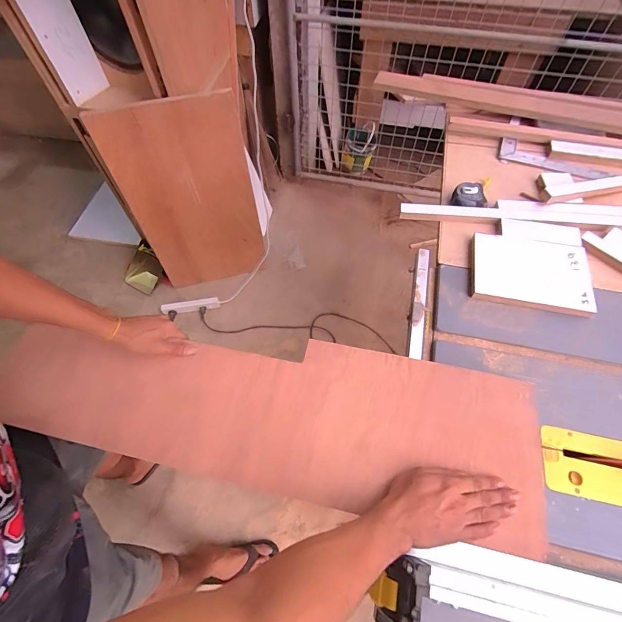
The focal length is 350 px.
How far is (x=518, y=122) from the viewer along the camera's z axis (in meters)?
0.895

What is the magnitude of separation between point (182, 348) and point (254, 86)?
1.283 meters

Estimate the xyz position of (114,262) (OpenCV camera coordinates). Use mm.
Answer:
(-912, -227, 1628)

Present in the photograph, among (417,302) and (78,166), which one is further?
(78,166)

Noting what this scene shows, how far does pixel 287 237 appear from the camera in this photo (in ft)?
5.511

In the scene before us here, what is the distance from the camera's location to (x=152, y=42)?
866 millimetres

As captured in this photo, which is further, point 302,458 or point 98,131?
point 98,131

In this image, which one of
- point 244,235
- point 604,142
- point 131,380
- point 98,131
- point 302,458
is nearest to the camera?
point 302,458

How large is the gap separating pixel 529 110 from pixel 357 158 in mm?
977

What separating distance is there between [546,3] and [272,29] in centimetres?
97.5

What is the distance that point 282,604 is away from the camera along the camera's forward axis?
27.1cm

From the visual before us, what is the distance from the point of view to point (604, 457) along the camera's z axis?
530mm

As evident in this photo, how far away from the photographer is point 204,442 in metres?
0.541

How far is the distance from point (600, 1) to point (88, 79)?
5.451 ft

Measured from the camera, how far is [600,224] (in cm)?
72.8

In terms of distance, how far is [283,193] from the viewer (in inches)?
71.00

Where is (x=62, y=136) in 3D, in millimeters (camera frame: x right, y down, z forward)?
(-1398, -980, 1974)

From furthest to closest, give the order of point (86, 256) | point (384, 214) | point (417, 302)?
point (384, 214)
point (86, 256)
point (417, 302)

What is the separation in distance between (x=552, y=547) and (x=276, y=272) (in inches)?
51.18

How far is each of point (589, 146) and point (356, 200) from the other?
3.720 feet

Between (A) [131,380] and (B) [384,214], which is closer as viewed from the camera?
(A) [131,380]

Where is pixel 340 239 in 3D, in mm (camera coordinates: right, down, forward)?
(152, -364, 1781)

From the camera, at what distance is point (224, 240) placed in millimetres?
1361
